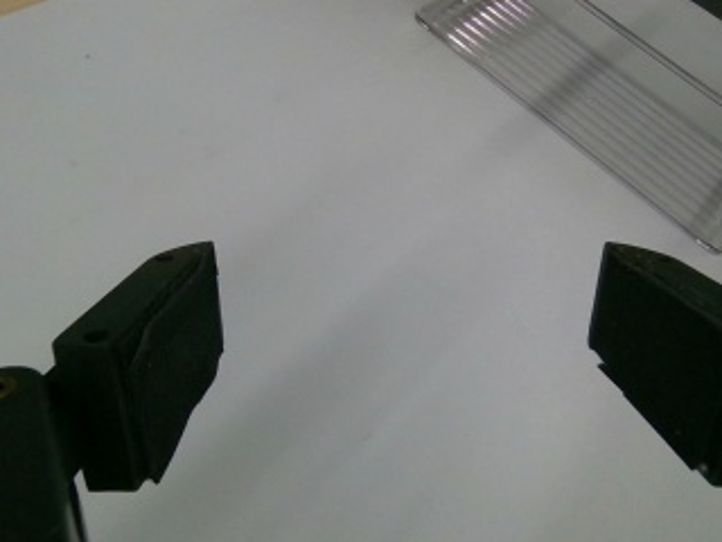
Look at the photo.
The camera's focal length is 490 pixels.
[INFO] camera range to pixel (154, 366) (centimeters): 7.3
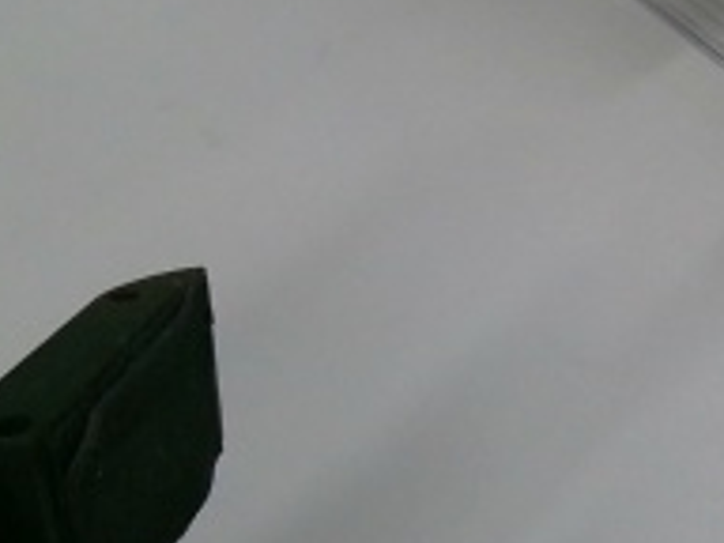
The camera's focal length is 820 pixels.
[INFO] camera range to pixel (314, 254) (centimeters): 25.3
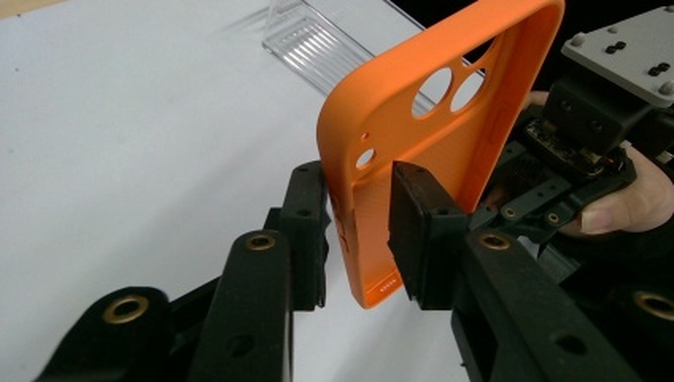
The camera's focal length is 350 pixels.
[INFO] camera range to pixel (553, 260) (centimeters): 32.2
